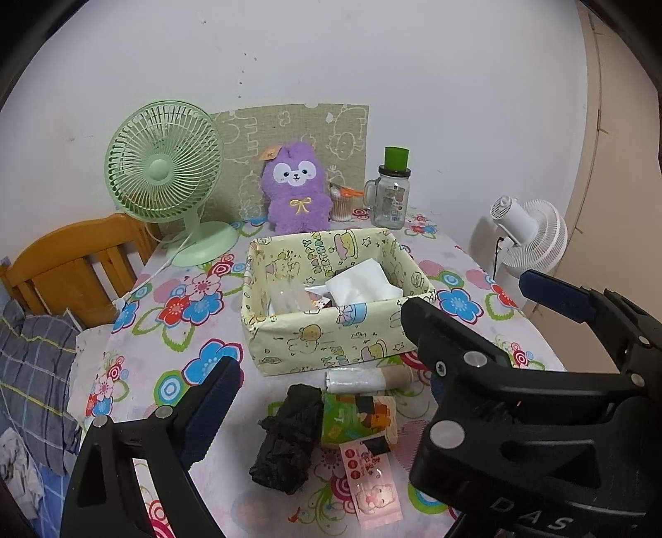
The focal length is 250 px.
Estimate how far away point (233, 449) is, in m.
0.21
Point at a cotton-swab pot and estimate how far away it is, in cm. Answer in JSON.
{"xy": [343, 203], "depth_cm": 56.7}
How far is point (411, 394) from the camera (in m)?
0.26
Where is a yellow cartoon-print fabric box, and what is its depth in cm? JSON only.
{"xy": [331, 335], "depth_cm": 23.8}
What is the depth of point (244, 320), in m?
0.21
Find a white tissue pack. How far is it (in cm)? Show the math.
Pixel: (363, 286)
Endpoints: (326, 286), (387, 278)
Size in pixels = sqrt((387 - 326)**2 + (286 - 278)**2) = 62 px
Physical size ~ 7.7 cm
Distance from the camera = focal length * physical size / size in pixels = 250 * 7.7 / 62 = 31.0 cm
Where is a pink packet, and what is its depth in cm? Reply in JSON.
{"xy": [372, 484], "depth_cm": 17.1}
